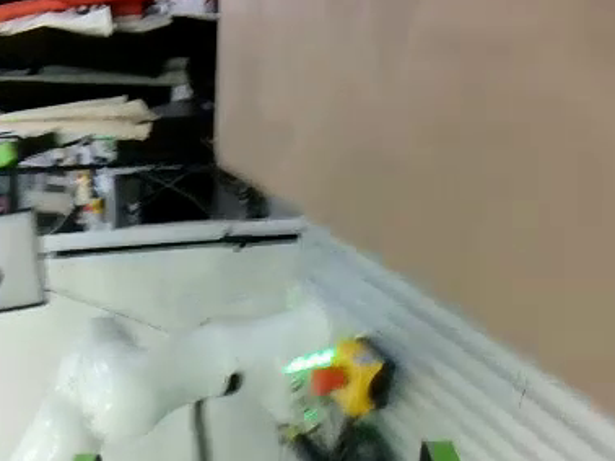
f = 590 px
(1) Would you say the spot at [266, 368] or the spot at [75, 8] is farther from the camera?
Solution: The spot at [75, 8].
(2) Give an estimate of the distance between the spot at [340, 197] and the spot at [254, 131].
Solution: 24.4 cm.
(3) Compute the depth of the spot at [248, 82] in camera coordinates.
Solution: 82.3 cm.
